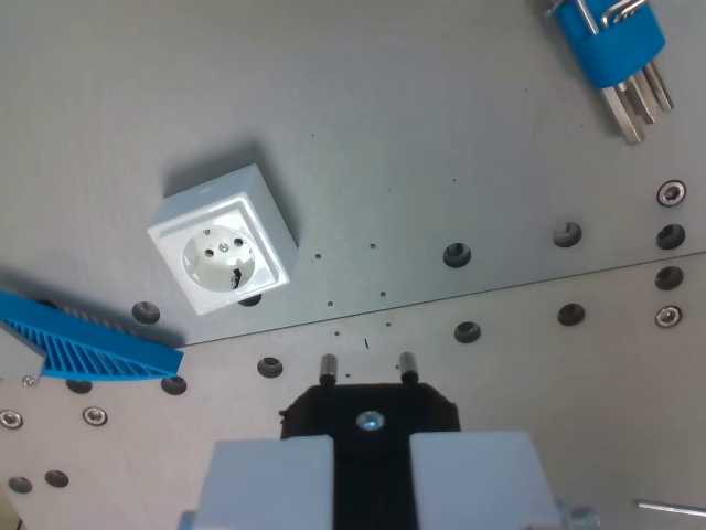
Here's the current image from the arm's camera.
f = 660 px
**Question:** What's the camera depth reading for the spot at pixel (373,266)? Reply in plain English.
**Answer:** Approximately 43.7 centimetres.

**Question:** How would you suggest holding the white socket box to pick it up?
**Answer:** Grip it by two opposite sides.

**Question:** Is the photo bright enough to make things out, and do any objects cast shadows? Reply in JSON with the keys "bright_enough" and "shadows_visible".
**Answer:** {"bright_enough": true, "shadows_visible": true}

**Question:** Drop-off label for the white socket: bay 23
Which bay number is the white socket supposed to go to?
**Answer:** Bay 23

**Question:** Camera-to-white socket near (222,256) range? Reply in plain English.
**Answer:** Around 39.5 centimetres.

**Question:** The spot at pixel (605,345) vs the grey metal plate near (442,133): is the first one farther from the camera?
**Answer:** Yes.

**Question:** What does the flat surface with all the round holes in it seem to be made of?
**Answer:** It seems to be made of metal plates.

